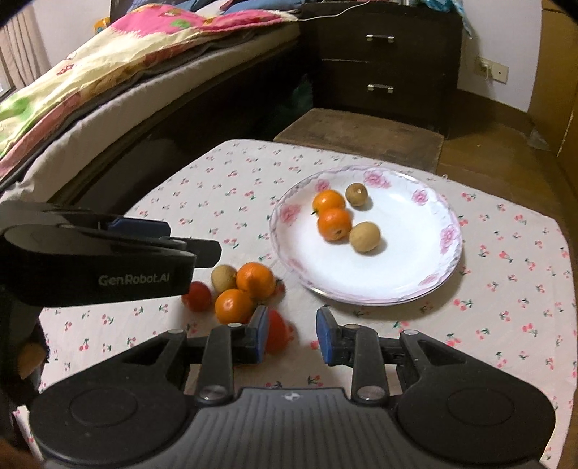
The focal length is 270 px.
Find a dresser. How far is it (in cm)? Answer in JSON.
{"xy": [382, 59], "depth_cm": 71.5}
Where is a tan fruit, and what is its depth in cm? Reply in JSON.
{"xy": [364, 236], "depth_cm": 24.1}
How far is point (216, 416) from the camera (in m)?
0.048
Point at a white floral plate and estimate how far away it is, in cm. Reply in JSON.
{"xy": [418, 253], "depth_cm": 24.0}
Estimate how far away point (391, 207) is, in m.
0.285
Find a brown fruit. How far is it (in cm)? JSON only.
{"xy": [356, 194], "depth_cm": 27.9}
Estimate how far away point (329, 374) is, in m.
0.189
